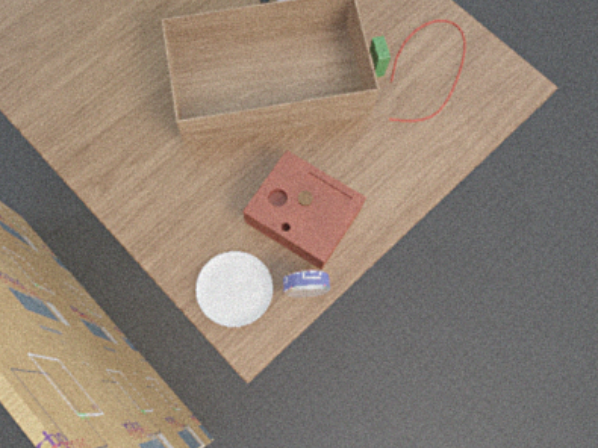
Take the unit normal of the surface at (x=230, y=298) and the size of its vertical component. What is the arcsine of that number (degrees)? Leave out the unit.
90

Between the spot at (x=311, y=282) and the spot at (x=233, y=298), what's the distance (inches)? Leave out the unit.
7

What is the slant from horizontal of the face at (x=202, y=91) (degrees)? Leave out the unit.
0

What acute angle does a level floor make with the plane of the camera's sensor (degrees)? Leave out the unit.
19

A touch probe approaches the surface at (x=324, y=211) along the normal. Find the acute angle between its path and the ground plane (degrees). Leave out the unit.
90

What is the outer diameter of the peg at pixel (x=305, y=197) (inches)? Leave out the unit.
1

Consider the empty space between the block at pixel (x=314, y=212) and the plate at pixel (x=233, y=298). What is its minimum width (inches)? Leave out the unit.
2

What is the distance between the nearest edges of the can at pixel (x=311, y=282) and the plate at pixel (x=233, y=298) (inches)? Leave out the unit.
1

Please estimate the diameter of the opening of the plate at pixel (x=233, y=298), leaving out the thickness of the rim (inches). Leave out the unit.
6

